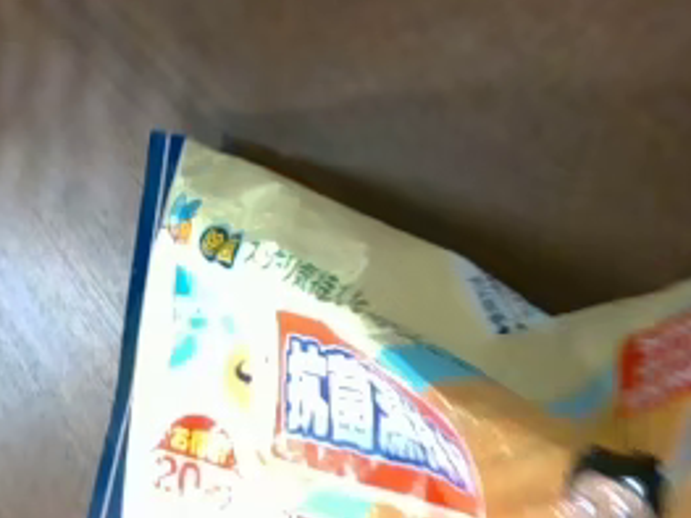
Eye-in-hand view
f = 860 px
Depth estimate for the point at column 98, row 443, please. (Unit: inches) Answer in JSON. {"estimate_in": 12.3}
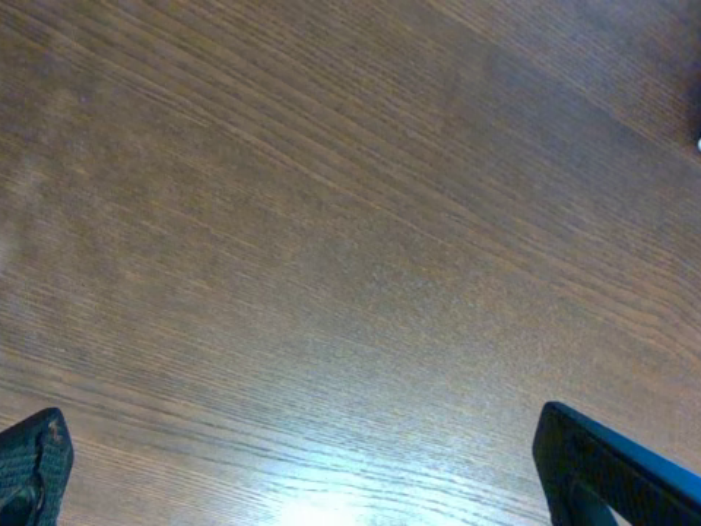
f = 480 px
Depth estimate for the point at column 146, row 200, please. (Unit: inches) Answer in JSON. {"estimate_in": 8.9}
